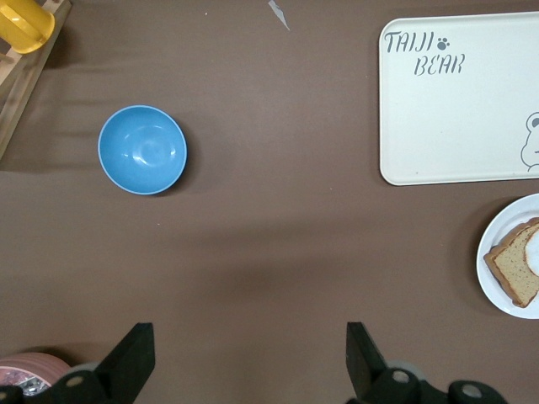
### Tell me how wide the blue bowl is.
About 0.130 m.

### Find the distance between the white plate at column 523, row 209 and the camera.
About 0.549 m.

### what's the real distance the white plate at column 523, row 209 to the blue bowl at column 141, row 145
About 0.649 m.

